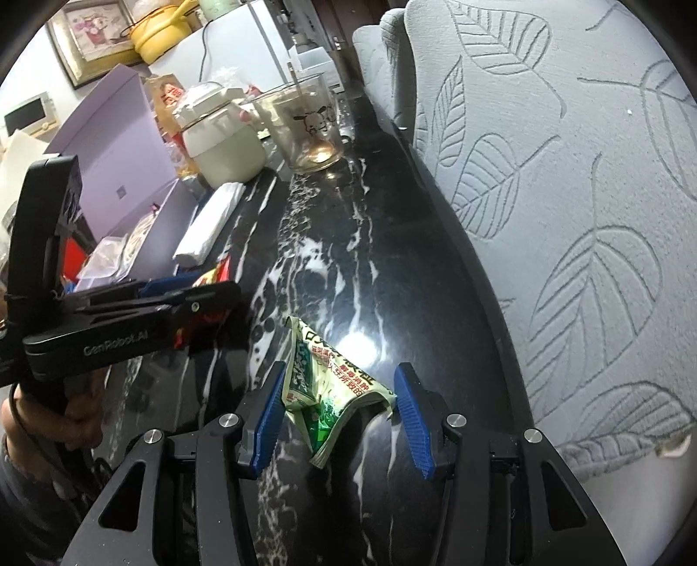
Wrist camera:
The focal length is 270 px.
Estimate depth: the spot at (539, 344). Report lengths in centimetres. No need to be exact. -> Its depth is about 15 cm.
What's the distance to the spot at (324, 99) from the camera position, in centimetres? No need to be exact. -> Close to 23 cm.
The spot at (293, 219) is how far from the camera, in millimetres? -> The camera is 241 mm from the spot at (293, 219).
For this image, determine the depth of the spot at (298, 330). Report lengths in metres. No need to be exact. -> Its depth is about 0.14 m.
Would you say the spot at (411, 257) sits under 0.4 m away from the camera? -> Yes.
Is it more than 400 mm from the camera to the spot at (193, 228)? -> No.
